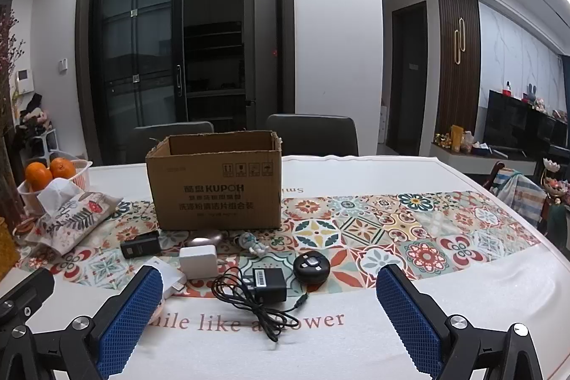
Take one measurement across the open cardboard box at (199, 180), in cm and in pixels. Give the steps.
Physical size ≈ 22.8 cm
Opposite edges: (148, 180), (281, 180)
Size in the image = 281 - 148 = 133 px
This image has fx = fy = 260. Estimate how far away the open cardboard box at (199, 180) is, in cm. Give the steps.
Distance = focal length * physical size / size in the image = 260 * 22.8 / 133 = 44.6 cm
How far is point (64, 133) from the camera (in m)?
1.535
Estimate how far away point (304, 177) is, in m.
0.694
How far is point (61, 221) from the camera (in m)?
0.383
